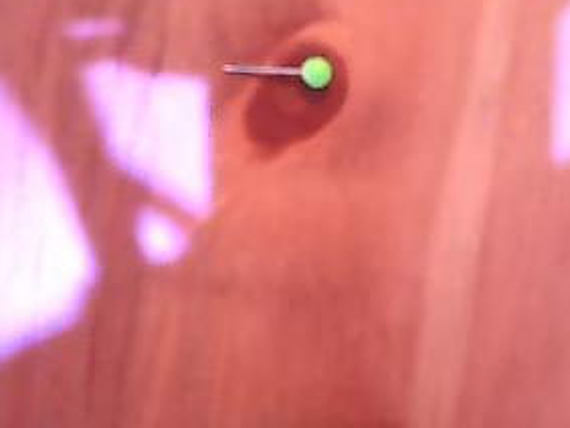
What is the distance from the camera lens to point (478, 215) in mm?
128

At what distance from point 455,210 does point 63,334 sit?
5.7 cm

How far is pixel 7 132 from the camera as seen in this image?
0.13m

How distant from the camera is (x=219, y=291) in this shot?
129 mm

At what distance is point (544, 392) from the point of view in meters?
0.13

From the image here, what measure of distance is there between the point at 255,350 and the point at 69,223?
0.03 meters

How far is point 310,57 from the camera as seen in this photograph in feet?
0.41

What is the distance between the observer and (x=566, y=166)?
12.7 centimetres

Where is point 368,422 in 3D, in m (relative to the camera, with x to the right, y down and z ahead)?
(0.012, 0.030, 0.130)

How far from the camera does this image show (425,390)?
130 millimetres

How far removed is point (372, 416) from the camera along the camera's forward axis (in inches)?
5.12

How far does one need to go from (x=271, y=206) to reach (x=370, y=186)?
14 millimetres

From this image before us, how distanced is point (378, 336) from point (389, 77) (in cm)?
3.6

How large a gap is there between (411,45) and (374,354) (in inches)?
1.72

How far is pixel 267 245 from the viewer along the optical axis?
12.9 centimetres

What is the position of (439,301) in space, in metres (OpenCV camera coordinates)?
(0.022, 0.013, 0.129)

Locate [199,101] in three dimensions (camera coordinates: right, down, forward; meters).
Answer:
(-0.012, -0.015, 0.127)
